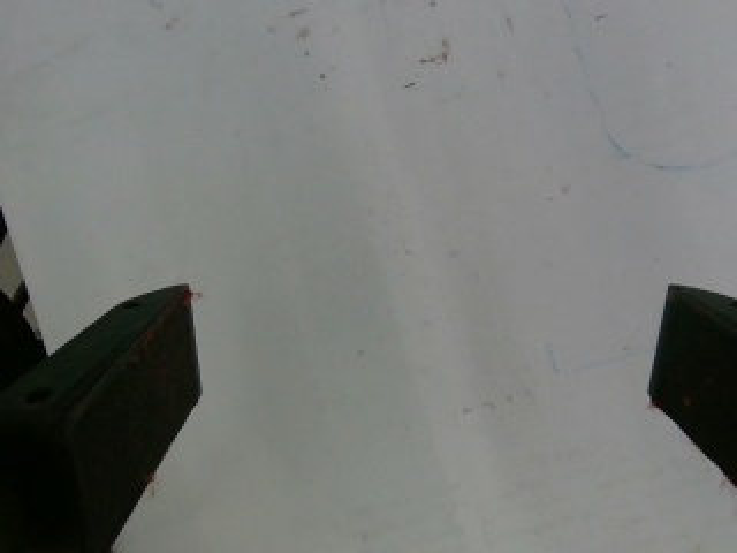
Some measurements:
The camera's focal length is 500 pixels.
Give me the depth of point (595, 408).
26.6cm.

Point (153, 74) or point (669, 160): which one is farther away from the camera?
Point (153, 74).

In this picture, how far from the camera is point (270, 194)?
29.0cm.

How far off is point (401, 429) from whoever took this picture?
28.5cm.

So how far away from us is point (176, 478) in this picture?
30.8cm.

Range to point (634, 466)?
26.5cm.

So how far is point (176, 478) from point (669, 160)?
33.5cm.

